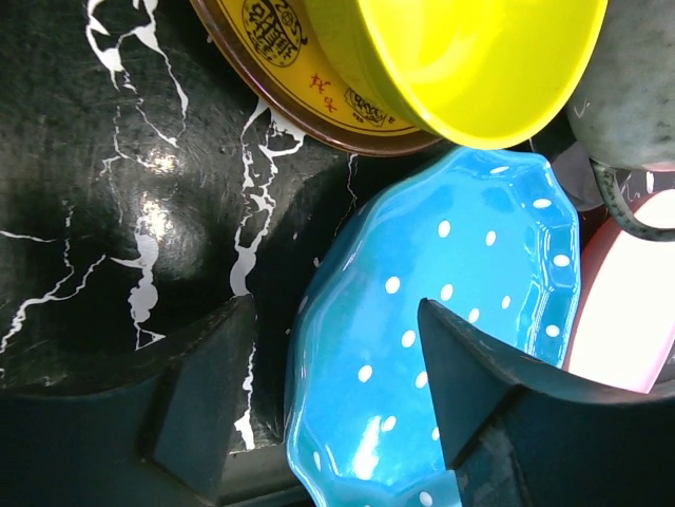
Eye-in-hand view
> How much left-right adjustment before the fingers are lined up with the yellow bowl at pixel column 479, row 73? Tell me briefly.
Roughly 5.5 centimeters right for the yellow bowl at pixel column 479, row 73.
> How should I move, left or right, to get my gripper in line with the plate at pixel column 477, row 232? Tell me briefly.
It's right for the plate at pixel column 477, row 232.
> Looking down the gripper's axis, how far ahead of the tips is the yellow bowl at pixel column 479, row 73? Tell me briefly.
7.2 centimeters from the fingertips.
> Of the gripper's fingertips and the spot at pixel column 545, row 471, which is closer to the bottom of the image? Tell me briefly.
The spot at pixel column 545, row 471 is closer to the bottom edge than the gripper's fingertips.
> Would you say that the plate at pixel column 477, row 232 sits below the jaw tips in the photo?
No.
